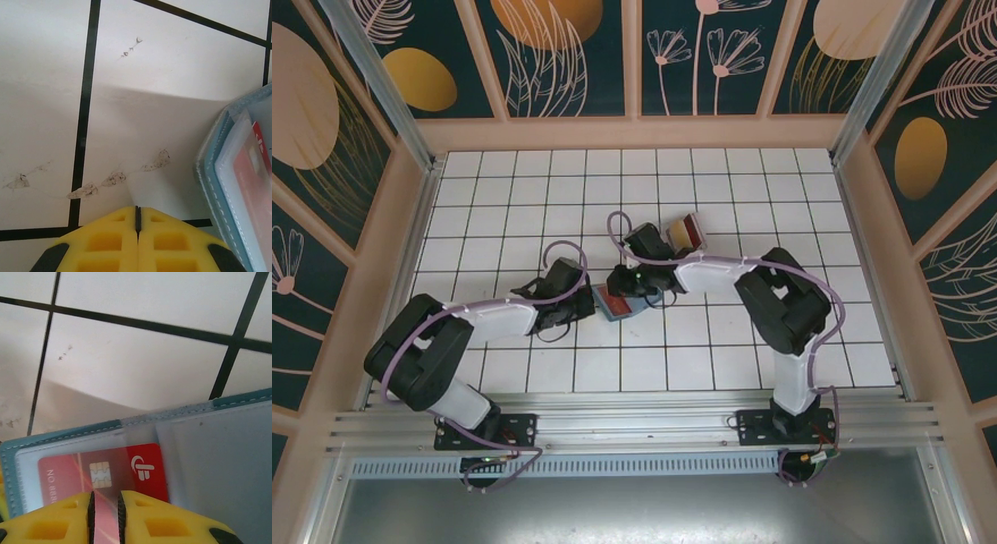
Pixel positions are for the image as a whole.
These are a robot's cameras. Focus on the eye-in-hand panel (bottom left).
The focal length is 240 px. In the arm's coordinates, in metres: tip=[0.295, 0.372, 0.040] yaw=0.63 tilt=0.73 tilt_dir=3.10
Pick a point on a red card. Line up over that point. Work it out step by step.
Red card: at (102, 470)
Spot straight below the gripper: (116, 498)
Error right in the image ~ -0.007 m
Error up in the image ~ 0.010 m
Image right, in the arm's axes = (cos(yaw), sin(yaw)) = (cos(0.63), sin(0.63)) = (0.808, 0.589)
Image up, in the arm's axes = (-sin(yaw), cos(yaw)) = (-0.589, 0.808)
Move = error right * image right + error up * image up = -0.007 * (0.808, 0.589) + 0.010 * (-0.589, 0.808) = (-0.012, 0.004) m
Goal = tip + move = (0.295, 0.372) + (-0.012, 0.004) = (0.283, 0.376) m
Length of the move = sqrt((-0.012)**2 + 0.004**2) = 0.013 m
Lined up before moving (within 0.02 m)? 0.013 < 0.02, so yes
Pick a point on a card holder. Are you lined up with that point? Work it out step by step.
Card holder: at (223, 443)
Spot straight below the gripper: (116, 498)
Error right in the image ~ 0.037 m
Error up in the image ~ 0.022 m
Image right, in the arm's axes = (cos(yaw), sin(yaw)) = (cos(0.63), sin(0.63)) = (0.808, 0.589)
Image up, in the arm's axes = (-sin(yaw), cos(yaw)) = (-0.589, 0.808)
Move = error right * image right + error up * image up = 0.037 * (0.808, 0.589) + 0.022 * (-0.589, 0.808) = (0.017, 0.040) m
Goal = tip + move = (0.295, 0.372) + (0.017, 0.040) = (0.312, 0.412) m
Length of the move = sqrt(0.017**2 + 0.040**2) = 0.043 m
Lined up (within 0.02 m)? 0.043 >= 0.02, so no
